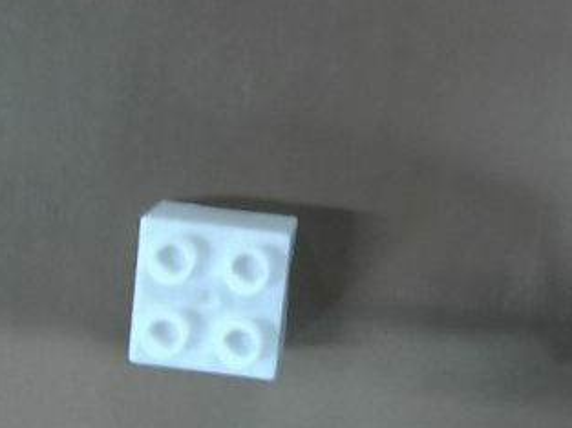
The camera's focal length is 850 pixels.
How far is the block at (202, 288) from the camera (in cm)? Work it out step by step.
Physical span ≈ 3.2 cm
Edges: (135, 280), (286, 298)
Span in the image = sqrt((286 - 135)^2 + (298 - 280)^2) = 152 px
Distance from the camera = focal length * physical span / span in the image = 850 * 3.2 / 152 = 17.9 cm
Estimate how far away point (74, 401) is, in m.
0.203
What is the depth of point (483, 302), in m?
0.198
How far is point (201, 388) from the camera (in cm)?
20.3
